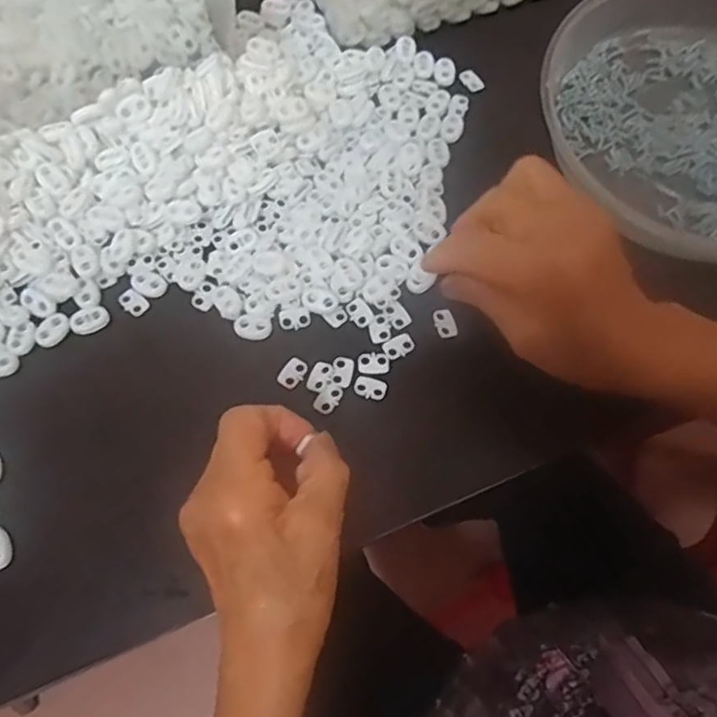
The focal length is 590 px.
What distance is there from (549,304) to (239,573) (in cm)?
17.9

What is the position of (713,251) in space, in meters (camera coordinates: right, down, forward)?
(0.227, -0.068, 0.381)

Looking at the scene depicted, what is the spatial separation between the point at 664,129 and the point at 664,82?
0.044 meters

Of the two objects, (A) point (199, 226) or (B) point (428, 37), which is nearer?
(A) point (199, 226)

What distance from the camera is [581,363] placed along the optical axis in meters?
0.286

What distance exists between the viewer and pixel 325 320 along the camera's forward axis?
1.204ft

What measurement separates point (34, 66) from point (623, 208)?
411 millimetres

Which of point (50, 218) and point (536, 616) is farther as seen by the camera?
point (536, 616)

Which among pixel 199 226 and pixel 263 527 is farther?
pixel 199 226

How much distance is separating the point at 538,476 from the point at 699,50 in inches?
14.99

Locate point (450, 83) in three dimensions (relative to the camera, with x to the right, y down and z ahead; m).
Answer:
(0.067, -0.196, 0.440)

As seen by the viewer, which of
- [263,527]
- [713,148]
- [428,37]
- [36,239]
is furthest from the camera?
[428,37]

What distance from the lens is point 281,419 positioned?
0.928 ft

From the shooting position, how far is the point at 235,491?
23.5cm

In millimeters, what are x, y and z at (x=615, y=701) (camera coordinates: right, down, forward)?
(139, 185, 304)

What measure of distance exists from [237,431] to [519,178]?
0.592ft

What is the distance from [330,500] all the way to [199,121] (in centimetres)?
26.2

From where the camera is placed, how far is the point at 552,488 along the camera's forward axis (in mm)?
587

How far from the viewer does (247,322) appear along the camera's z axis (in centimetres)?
36.4

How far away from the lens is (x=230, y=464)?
24.4cm

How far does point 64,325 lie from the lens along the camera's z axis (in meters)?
0.364

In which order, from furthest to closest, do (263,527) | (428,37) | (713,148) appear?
(428,37) → (713,148) → (263,527)

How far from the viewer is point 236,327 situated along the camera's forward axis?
36.3 centimetres
